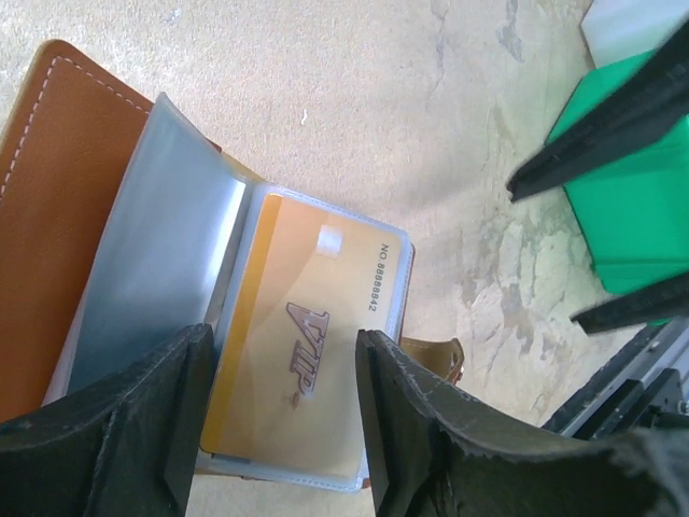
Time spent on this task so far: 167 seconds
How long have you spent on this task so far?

167 seconds

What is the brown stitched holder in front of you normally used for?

Carrying cards

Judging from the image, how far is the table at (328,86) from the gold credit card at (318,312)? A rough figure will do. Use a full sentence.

Measured point to point, the table at (328,86) and the gold credit card at (318,312) are 10 centimetres apart.

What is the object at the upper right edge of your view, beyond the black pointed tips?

It is a bright green plastic object with something whitish above it.

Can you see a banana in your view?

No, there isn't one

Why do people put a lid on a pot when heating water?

A lid keeps the heat in, so the water boils faster.

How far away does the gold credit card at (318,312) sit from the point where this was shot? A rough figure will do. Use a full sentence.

The distance from the camera to the gold credit card at (318,312) is 16 centimetres.

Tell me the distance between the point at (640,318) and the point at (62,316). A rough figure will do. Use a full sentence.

In the real scene, the point at (640,318) and the point at (62,316) are separated by 15 centimetres, point to point.

